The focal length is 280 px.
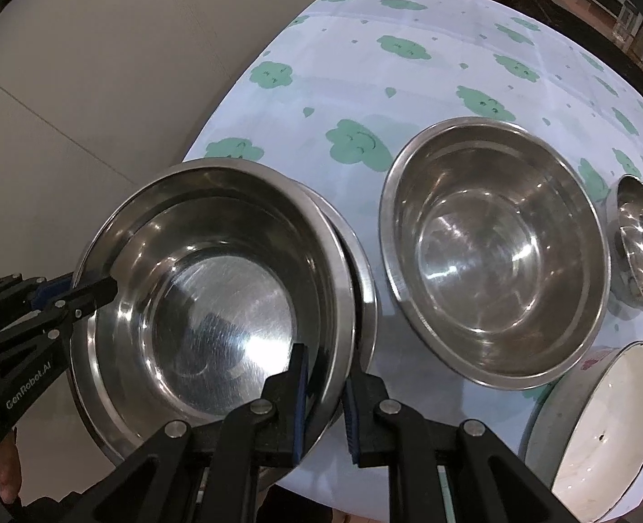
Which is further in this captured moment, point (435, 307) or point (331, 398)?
point (435, 307)

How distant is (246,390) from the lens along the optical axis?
0.492ft

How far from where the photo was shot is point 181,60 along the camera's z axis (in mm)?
416

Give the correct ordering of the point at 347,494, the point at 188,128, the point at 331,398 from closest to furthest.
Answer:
the point at 331,398 → the point at 347,494 → the point at 188,128

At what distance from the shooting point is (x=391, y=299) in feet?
0.636

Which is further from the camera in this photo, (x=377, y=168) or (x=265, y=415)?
(x=377, y=168)

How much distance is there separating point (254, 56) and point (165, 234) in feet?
2.427

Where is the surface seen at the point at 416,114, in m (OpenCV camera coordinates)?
(0.090, -0.142, 0.229)

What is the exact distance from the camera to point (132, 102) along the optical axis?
35.9 centimetres

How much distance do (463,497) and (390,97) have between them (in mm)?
297

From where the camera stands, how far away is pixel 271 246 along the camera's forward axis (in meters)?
0.164

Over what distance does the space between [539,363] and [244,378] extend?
184mm

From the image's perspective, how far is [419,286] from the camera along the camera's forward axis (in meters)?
0.185

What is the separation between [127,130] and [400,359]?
1.816 ft

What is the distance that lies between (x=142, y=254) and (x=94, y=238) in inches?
1.51

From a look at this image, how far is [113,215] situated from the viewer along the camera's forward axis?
0.138 meters

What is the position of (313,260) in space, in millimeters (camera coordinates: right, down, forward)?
(-4, -1, 131)

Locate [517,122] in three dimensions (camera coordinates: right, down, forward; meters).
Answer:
(0.204, -0.149, 0.211)

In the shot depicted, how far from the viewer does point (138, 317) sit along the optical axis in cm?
16.5

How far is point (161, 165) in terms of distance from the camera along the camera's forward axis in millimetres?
496

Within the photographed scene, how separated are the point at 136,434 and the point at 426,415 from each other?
20.0cm

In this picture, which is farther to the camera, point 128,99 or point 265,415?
point 128,99

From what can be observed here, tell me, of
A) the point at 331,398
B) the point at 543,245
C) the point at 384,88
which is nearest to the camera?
the point at 331,398
